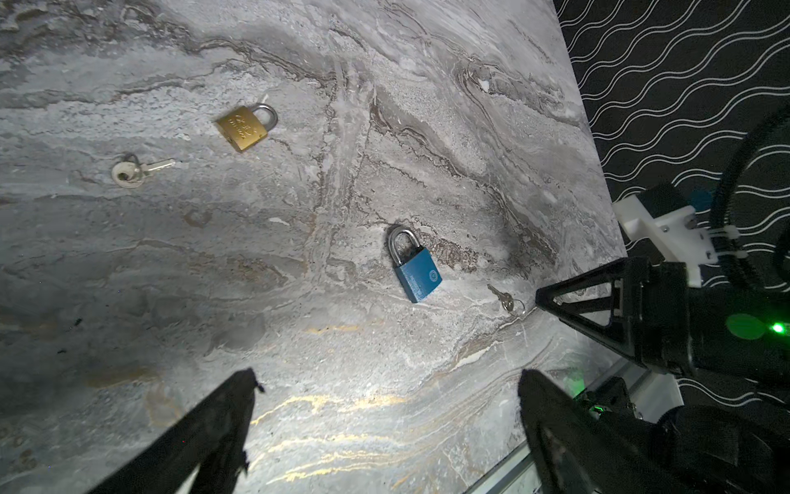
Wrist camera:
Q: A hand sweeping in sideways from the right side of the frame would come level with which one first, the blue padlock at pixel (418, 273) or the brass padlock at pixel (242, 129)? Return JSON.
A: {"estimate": "the blue padlock"}
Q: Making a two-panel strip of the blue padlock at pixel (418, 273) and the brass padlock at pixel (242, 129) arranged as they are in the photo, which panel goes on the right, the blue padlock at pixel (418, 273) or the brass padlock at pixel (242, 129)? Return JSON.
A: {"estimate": "the blue padlock"}
